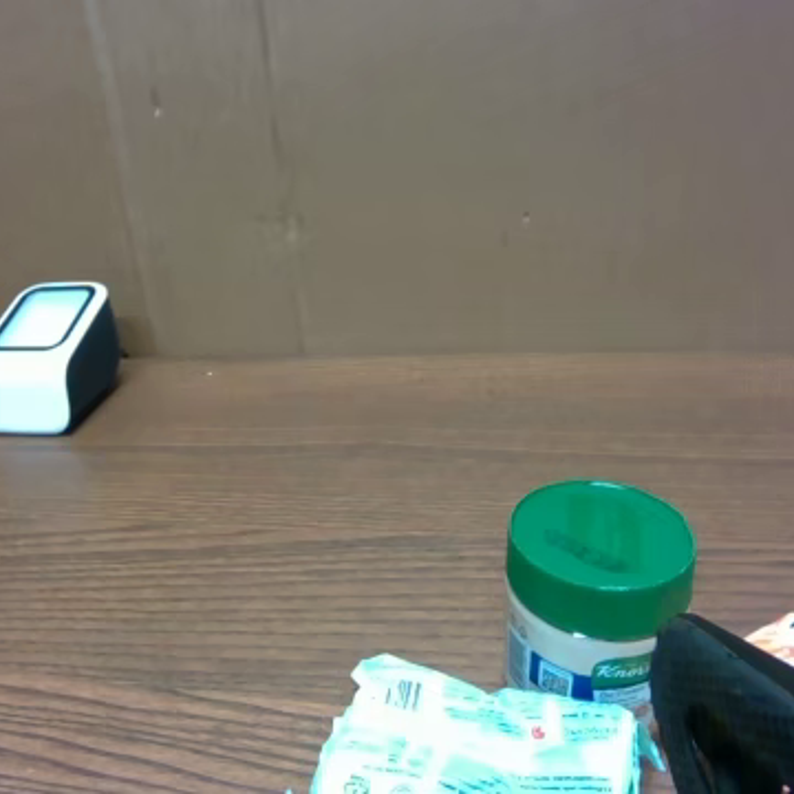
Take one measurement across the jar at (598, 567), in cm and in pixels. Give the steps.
Real size ≈ 8.2 cm
Edges: (569, 695), (618, 484)
Size in pixels = √((618 - 569)² + (695 - 484)²) = 217 px
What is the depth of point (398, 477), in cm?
46.0
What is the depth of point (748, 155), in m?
0.51
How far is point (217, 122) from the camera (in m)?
0.58
